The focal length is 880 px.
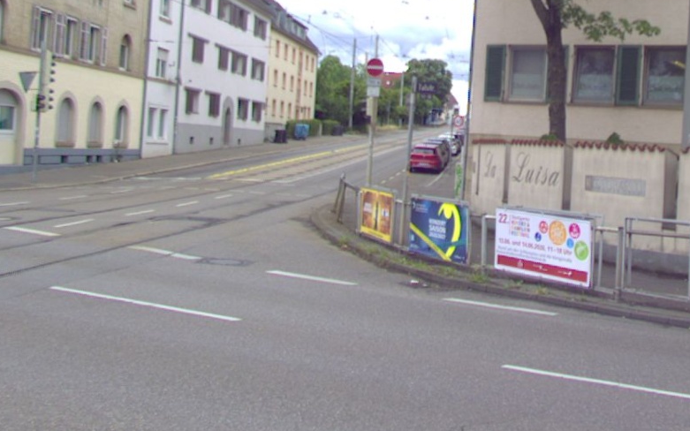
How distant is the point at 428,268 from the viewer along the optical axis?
45.5ft

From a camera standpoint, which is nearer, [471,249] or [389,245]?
[471,249]

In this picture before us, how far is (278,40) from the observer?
79.4 meters

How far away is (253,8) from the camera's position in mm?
60108

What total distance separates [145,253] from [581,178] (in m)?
7.18

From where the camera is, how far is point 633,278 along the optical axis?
41.7ft

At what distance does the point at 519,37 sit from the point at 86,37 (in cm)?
2118

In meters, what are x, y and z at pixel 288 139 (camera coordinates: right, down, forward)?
(-4.55, -6.19, 75.35)

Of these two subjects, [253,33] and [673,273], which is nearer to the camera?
[673,273]

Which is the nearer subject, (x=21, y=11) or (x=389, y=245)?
(x=389, y=245)

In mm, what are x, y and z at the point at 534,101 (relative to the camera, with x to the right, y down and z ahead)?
(5129, -2962, 23154)

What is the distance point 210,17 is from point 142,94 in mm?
9928

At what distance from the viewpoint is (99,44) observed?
39406 mm

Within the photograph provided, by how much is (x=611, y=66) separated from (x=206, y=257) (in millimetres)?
16229

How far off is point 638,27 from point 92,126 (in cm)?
2715

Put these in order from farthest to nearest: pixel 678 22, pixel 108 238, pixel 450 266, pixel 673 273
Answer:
pixel 678 22 → pixel 108 238 → pixel 450 266 → pixel 673 273

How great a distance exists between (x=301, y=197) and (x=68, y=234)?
13005 mm

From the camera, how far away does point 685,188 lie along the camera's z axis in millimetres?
12533

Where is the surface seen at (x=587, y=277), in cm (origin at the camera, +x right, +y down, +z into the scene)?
(317, 81, 1128)

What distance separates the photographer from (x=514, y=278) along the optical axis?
12799mm

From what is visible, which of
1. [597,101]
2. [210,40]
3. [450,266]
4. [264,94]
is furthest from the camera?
[264,94]

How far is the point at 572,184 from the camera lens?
602 inches

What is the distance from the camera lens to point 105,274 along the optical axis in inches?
474
